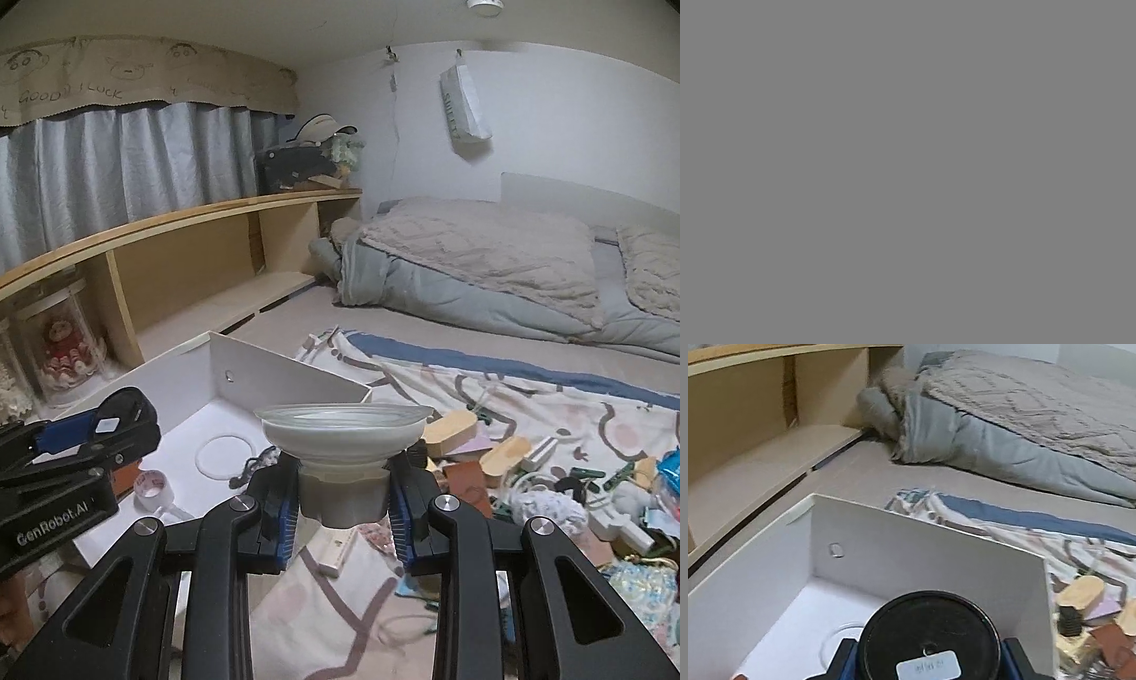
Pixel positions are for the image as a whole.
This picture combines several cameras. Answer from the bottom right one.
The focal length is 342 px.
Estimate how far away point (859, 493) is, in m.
0.65
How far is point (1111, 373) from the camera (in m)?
0.93
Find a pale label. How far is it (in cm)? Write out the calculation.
Pixel: (929, 661)
Edges: (898, 678), (958, 663)
Size in the image = sqrt((958 - 898)^2 + (678 - 663)^2) = 62 px
Physical size: about 1.9 cm
Depth = focal length * physical size / size in the image = 342 * 1.9 / 62 = 10.5 cm
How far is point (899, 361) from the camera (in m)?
1.09
